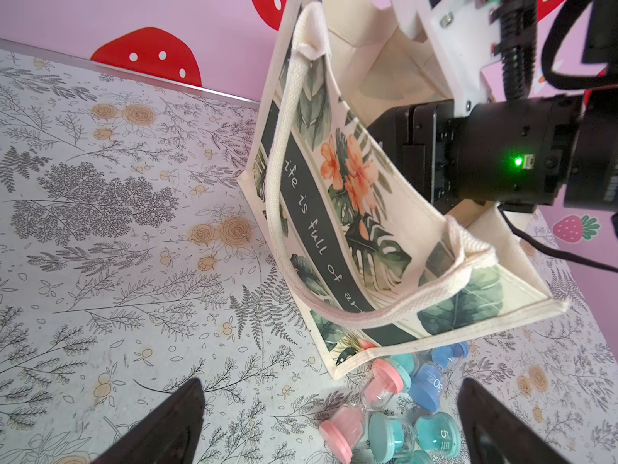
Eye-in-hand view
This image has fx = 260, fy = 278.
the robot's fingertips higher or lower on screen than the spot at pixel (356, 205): Lower
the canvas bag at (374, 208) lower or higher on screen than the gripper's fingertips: Higher
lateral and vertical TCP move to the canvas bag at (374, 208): Right: 0.02m, up: 0.03m
